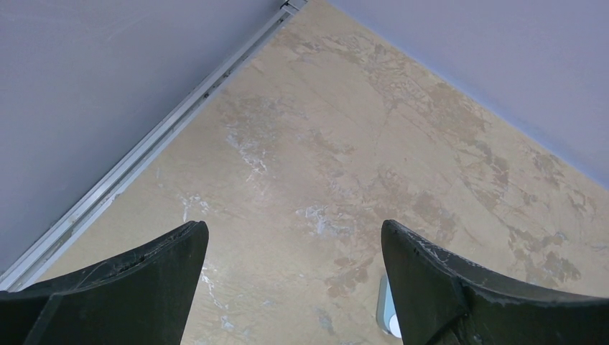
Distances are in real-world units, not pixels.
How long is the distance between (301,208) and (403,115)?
0.23m

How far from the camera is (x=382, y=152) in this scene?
463mm

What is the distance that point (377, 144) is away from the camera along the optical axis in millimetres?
466

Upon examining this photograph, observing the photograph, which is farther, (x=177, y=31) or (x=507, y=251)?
(x=507, y=251)

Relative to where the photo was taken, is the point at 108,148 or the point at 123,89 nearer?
the point at 123,89

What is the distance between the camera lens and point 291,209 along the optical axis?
403 millimetres

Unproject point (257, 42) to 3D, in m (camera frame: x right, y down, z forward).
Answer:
(-0.083, -0.213, 0.492)

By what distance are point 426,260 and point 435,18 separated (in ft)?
1.64

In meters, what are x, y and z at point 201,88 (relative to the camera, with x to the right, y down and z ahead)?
(-0.155, -0.124, 0.442)

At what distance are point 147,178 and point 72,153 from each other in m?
0.08

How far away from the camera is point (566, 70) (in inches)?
17.25

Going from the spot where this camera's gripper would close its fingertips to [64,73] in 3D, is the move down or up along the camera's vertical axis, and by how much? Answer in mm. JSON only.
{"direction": "up", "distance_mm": 116}

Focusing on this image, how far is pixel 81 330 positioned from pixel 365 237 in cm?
37.1

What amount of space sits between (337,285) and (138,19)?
0.37m

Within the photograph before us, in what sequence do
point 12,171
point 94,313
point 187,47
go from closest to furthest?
point 94,313, point 12,171, point 187,47

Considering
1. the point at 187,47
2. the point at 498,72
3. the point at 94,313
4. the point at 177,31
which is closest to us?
the point at 94,313

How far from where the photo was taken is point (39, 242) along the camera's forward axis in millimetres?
343

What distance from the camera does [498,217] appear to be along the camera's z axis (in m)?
0.47

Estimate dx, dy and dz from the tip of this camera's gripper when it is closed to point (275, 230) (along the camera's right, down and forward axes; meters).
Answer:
(-0.035, 0.044, 0.241)

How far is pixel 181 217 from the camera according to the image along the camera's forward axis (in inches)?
14.59

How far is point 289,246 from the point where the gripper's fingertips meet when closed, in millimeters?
247

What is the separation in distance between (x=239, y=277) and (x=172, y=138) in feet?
0.65

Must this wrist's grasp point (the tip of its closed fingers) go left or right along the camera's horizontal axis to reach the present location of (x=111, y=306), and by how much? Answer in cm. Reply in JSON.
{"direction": "left", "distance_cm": 4.1}

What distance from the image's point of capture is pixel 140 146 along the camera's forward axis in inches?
15.75

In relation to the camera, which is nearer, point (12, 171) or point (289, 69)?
point (12, 171)

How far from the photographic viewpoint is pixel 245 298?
35.6cm

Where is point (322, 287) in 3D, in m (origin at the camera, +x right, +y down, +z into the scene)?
(0.017, 0.138, 0.378)
